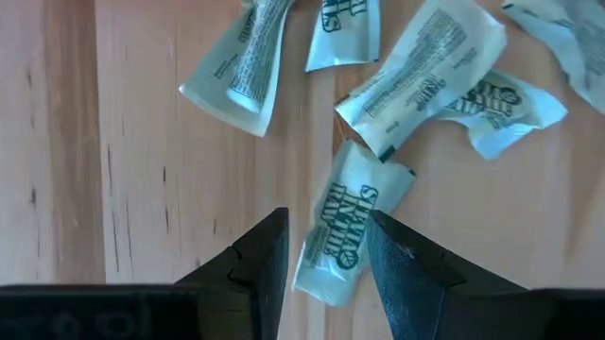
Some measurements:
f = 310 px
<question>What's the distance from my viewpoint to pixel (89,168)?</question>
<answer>Around 0.114 meters.</answer>
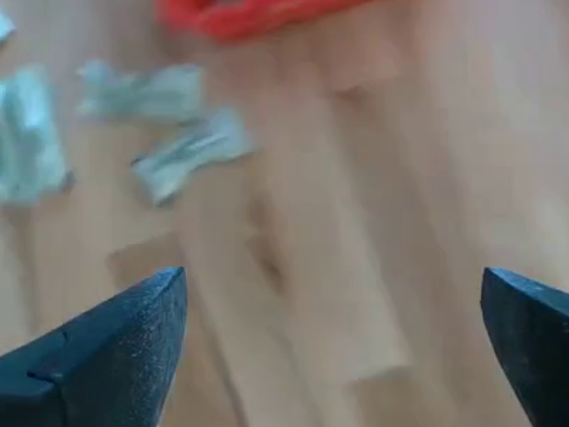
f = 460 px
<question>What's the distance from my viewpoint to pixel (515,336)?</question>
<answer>Around 0.092 meters.</answer>
